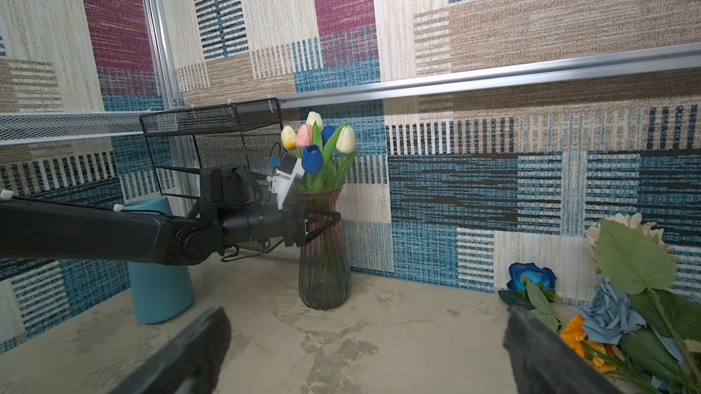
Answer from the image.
Query: Which vertical direction in the image should the gripper move in to avoid contact with the orange bloom near (571, 332)?
Result: up
Query: To bring the white tulip near (346, 142) to the orange bloom near (571, 332), is the motion to the right or to the left in the image?
Result: right
Query: To drag the orange bloom near (571, 332) across to the white tulip near (346, 142), does it go up or down in the image?
Result: up
Query: Does forward motion of 170mm put the gripper's fingertips on the far side of the point level with the white tulip near (346, 142)? (Y/N)
Result: N
Query: Can you tell me whether moving the gripper 90mm forward would bring its fingertips beyond the orange bloom near (571, 332)? (Y/N)
Result: N
